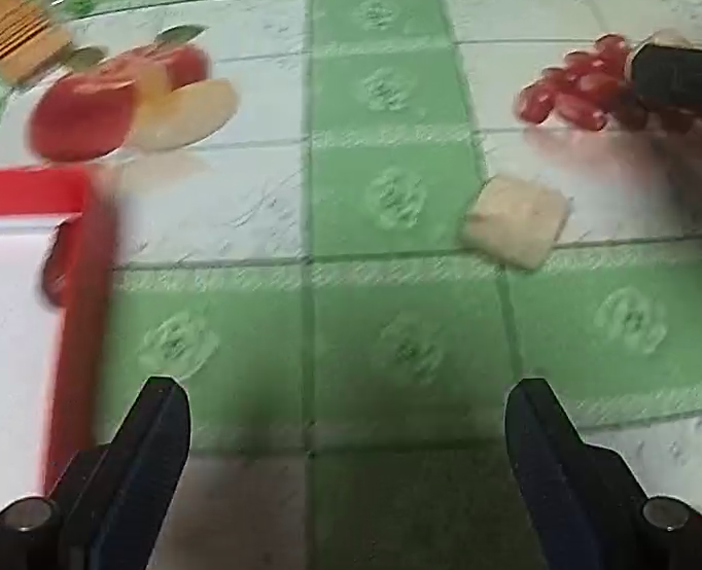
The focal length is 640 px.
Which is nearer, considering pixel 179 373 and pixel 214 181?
pixel 179 373

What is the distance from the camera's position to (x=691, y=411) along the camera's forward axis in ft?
0.522

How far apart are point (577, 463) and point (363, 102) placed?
0.164 metres

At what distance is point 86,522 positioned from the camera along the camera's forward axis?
0.076 m

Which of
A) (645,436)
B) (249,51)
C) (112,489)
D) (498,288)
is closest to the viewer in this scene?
(112,489)

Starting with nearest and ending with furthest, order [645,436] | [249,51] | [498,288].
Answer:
[645,436] < [498,288] < [249,51]

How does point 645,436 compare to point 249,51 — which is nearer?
point 645,436

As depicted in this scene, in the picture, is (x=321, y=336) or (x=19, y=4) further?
(x=19, y=4)

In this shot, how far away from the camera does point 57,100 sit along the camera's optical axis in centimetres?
23.6

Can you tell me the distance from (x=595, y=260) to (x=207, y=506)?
5.23 inches

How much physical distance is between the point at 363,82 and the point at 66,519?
7.45 inches

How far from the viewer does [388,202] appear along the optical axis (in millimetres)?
200

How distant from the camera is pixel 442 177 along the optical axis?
203 mm

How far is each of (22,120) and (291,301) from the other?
146 millimetres

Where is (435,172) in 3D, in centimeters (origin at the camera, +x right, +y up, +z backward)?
(2.8, 3.7, -20.4)

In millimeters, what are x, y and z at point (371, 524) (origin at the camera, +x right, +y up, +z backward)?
(5, -60, -151)

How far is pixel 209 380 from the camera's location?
17.5 cm

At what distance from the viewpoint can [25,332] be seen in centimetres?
17.7

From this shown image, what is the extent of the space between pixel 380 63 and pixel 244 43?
0.191 ft

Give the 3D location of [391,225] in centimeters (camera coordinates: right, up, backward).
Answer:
(1.3, 1.8, -19.6)

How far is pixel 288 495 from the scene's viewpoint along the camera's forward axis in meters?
0.157

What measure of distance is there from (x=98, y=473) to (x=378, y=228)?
0.126 meters

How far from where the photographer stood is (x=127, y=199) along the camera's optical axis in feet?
0.677
